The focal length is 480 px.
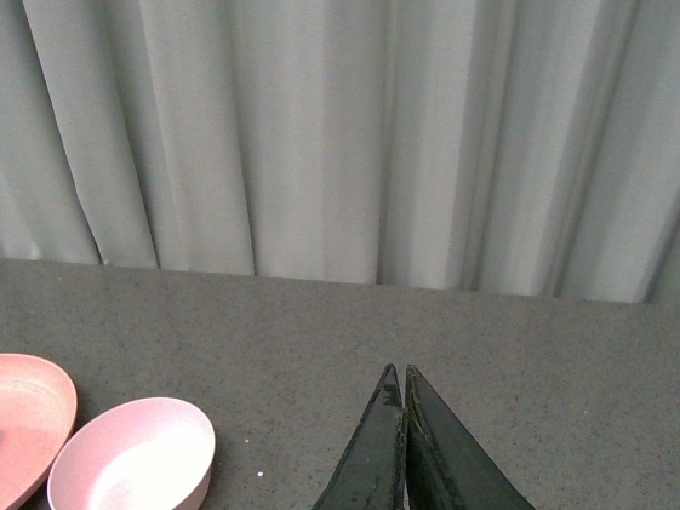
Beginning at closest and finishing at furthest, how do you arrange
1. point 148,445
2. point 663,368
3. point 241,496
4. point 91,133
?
point 241,496 → point 148,445 → point 663,368 → point 91,133

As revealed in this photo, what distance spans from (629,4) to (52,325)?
0.77 meters

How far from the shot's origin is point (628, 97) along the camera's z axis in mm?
571

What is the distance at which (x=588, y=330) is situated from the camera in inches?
23.14

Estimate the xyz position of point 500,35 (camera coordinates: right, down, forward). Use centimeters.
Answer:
(17.9, -24.6, 54.1)

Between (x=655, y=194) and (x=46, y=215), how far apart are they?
80.5 centimetres

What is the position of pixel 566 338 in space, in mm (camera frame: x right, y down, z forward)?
(274, 101, 573)

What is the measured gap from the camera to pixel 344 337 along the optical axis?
57.7 cm

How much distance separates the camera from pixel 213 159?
603mm

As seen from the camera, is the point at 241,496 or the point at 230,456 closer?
the point at 241,496

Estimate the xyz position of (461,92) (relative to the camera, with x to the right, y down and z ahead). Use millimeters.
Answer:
(137, -183, 545)

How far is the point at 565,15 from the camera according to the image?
510 mm

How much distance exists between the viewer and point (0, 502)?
38.9 cm

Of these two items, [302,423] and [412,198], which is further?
[412,198]

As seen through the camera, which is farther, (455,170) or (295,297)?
(295,297)

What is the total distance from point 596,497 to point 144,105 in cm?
63.2

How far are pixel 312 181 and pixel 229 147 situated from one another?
0.357ft

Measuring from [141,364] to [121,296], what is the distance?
0.504 ft

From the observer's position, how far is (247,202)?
0.66m

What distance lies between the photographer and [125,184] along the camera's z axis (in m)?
0.64

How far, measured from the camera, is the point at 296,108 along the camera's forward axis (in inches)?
22.48

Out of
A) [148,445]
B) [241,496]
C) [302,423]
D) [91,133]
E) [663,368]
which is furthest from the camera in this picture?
[91,133]

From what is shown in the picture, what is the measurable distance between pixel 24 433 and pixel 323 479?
0.941ft
